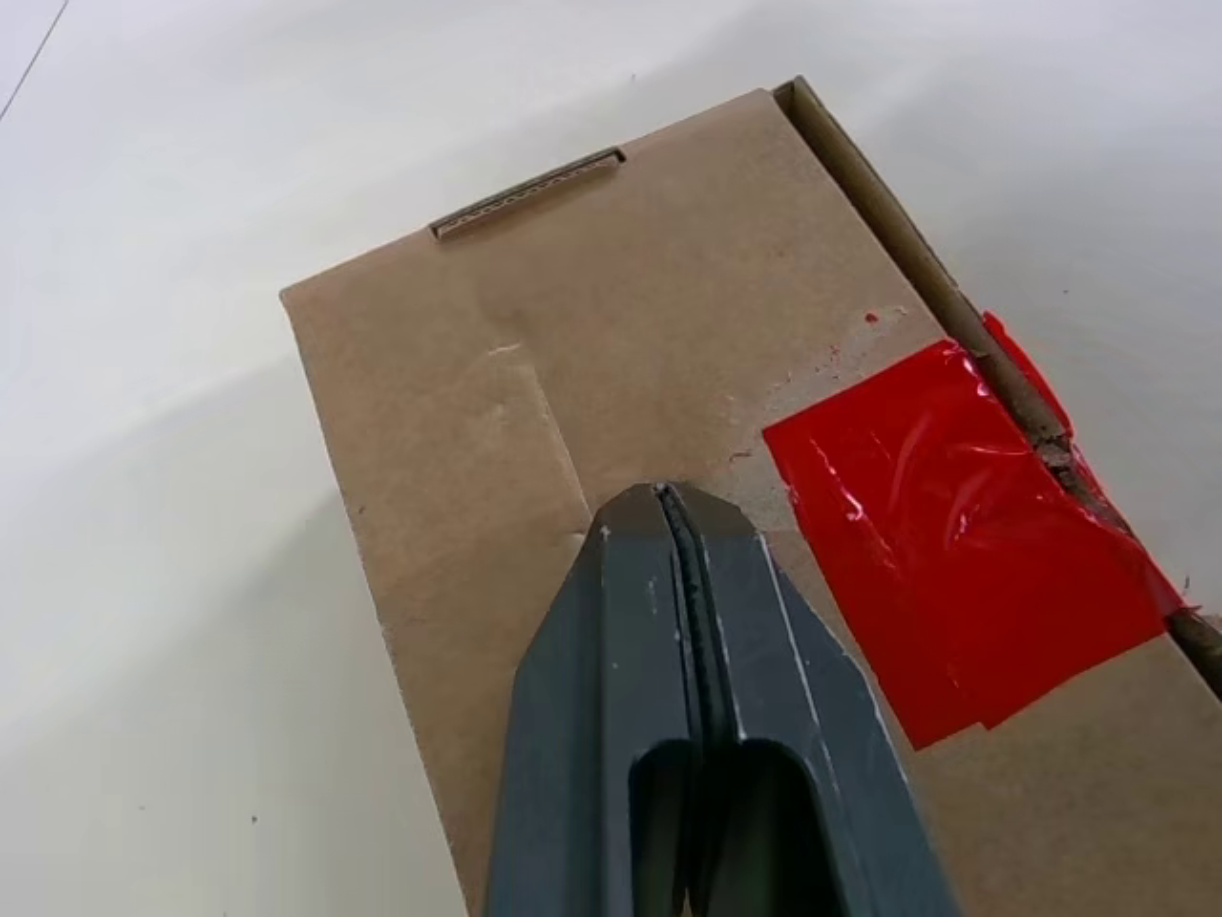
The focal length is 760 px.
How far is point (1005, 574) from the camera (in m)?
0.09
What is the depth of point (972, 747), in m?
0.09
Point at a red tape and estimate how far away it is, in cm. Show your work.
Location: (965, 537)
Edge pixels: (880, 374), (1053, 686)
Size in pixels = sqrt((1053 - 880)^2 + (686 - 374)^2) = 357 px
Real size ≈ 4.4 cm
Depth = focal length * real size / size in pixels = 760 * 4.4 / 357 = 9.4 cm
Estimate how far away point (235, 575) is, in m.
0.15
